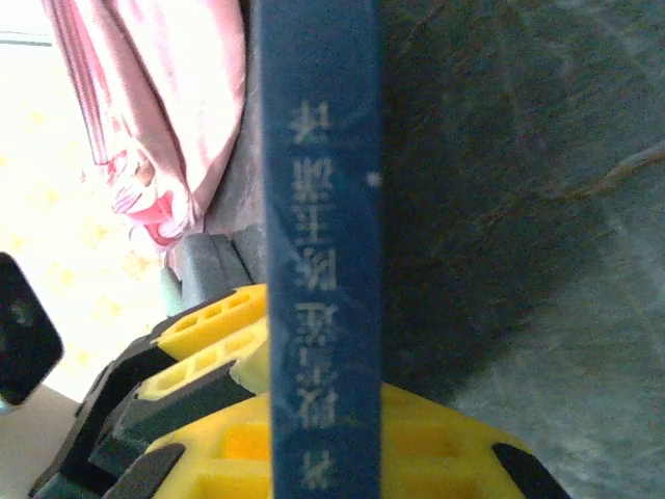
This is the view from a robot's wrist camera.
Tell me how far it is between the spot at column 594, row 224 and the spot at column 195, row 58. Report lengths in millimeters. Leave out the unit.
182

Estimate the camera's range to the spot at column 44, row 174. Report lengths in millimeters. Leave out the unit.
698

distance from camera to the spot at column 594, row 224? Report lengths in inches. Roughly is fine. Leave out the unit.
3

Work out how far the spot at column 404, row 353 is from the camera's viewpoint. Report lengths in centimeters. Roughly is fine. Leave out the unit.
13

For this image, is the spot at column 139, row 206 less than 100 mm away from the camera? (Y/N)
N

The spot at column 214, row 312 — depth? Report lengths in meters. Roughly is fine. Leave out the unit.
0.17

